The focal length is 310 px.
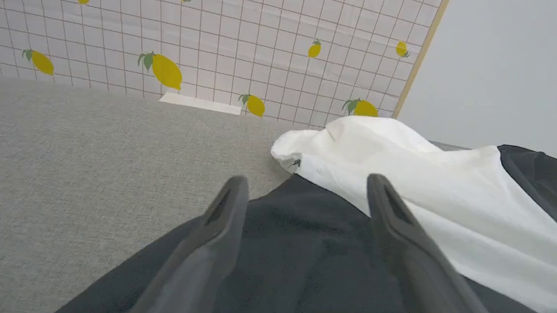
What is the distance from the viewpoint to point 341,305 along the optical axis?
0.189m

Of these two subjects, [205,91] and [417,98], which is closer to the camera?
[205,91]

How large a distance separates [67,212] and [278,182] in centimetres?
16.3

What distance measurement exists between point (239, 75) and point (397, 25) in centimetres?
44.5

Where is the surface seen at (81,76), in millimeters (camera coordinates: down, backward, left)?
(-226, -878, 554)

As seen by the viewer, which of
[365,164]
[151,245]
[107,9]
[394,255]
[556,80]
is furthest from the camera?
[556,80]

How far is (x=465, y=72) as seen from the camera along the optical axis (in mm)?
1015

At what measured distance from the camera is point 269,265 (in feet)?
0.658

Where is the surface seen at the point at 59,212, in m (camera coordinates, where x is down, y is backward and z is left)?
(0.038, -0.213, 0.151)

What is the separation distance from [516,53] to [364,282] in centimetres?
115.5

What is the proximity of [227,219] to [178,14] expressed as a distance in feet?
2.730

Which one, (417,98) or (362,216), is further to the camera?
(417,98)

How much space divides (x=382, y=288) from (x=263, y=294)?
0.083m

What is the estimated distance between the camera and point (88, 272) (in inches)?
7.11

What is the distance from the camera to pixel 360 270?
0.212 m

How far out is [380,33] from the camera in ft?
2.609

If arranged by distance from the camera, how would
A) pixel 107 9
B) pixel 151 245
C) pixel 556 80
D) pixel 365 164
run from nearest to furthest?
pixel 151 245 < pixel 365 164 < pixel 107 9 < pixel 556 80

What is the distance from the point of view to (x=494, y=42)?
957mm

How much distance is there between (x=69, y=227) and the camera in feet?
0.669

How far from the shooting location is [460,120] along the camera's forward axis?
1.111 m

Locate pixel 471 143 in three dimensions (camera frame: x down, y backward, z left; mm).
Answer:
(-54, -1158, -764)

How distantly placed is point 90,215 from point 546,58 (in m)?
1.354

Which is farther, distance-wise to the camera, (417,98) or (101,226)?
(417,98)
